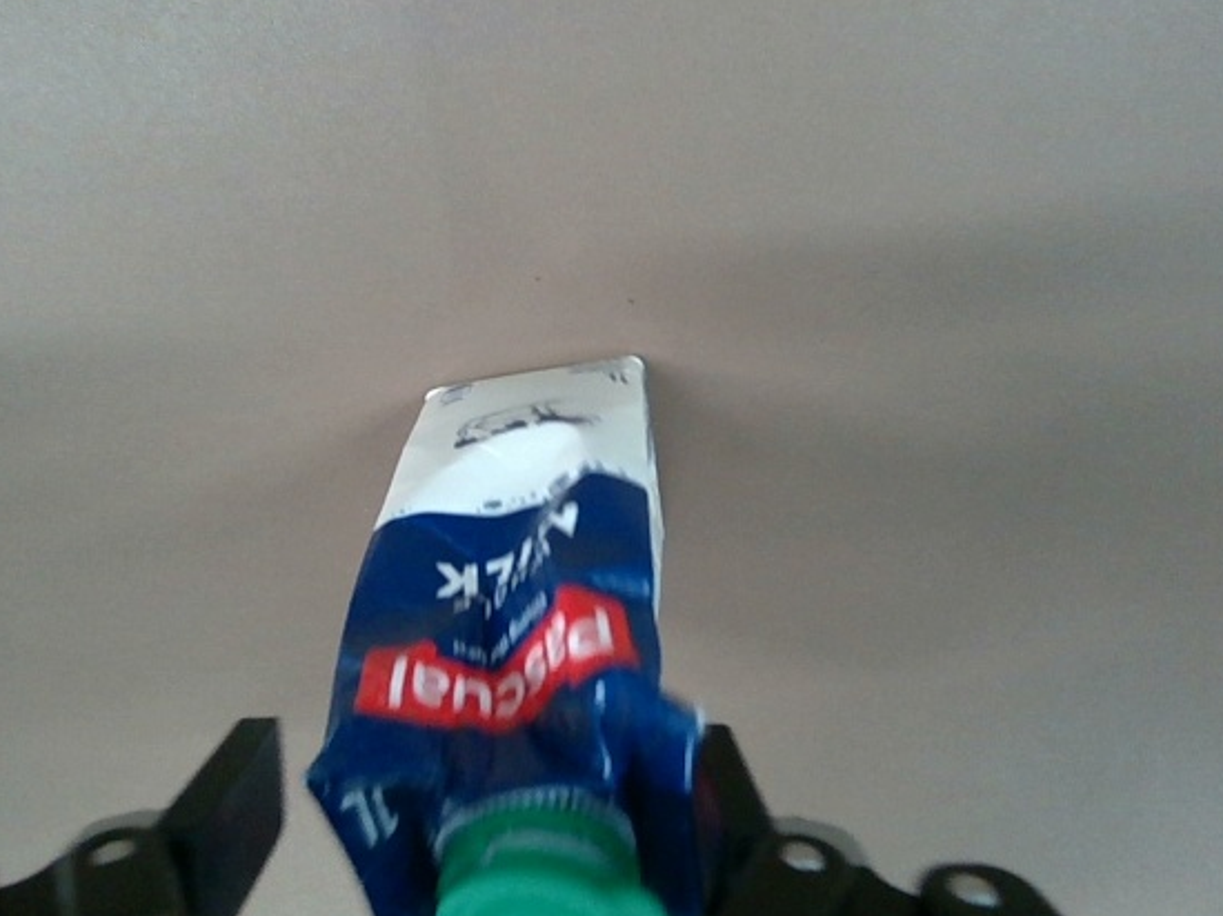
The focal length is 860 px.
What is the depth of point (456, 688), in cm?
13.8
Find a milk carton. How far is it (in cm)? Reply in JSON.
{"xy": [521, 641], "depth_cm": 14.8}
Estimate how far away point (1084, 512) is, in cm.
30.8
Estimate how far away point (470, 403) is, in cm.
26.5
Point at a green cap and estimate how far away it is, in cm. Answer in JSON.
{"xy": [554, 912], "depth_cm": 11.9}
